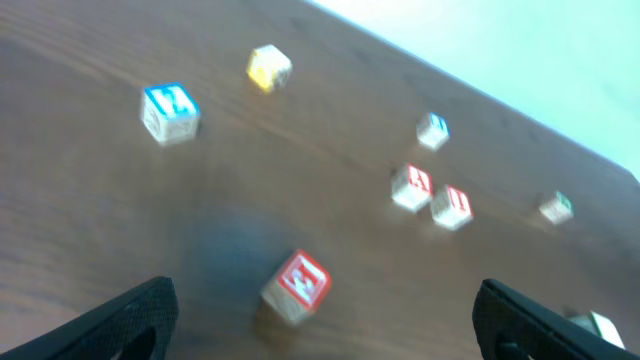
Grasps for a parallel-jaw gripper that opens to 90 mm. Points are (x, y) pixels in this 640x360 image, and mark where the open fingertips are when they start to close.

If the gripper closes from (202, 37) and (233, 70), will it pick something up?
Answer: No

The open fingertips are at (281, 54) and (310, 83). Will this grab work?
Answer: No

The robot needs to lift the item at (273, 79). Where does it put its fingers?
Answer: [[247, 54], [290, 95]]

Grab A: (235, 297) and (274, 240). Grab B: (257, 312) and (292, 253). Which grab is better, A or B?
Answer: B

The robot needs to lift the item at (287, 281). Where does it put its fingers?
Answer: [[262, 265], [319, 316]]

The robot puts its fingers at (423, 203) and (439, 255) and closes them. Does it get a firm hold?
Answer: No

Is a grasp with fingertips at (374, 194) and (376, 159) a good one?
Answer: No

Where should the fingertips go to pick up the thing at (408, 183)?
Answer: [[396, 170], [396, 205]]

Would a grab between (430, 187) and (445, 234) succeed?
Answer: Yes

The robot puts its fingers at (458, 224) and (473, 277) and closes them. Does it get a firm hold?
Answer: No

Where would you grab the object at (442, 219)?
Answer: [[424, 193], [463, 231]]

